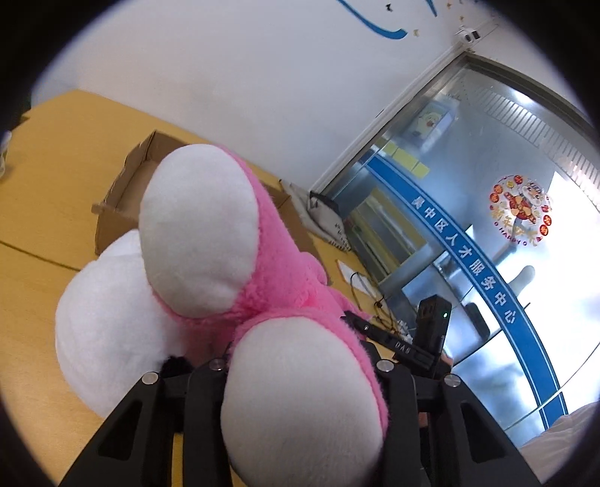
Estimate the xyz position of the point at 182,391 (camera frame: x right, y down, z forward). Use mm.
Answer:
(-47, 52, 70)

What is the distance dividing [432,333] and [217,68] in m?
0.95

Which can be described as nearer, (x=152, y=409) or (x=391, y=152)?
(x=152, y=409)

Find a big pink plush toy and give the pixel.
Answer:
[278,277]

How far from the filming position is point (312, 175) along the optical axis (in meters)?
1.10

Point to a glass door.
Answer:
(488,225)

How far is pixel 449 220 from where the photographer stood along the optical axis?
2.486 feet

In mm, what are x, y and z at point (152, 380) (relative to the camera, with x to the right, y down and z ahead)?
(-60, 49, 68)

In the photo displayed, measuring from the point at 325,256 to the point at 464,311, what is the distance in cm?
54.8

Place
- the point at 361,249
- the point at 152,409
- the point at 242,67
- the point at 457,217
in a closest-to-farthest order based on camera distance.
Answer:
the point at 152,409 → the point at 242,67 → the point at 457,217 → the point at 361,249

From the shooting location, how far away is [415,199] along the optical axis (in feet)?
2.89

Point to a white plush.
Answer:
(109, 318)

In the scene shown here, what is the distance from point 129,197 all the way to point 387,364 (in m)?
0.43

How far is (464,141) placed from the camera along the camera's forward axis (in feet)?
2.42

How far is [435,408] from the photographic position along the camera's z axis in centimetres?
6.5

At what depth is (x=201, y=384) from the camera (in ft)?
0.23

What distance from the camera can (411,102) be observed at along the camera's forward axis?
89.9 centimetres

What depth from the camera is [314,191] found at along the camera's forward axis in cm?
117.2

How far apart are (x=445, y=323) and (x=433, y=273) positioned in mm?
609
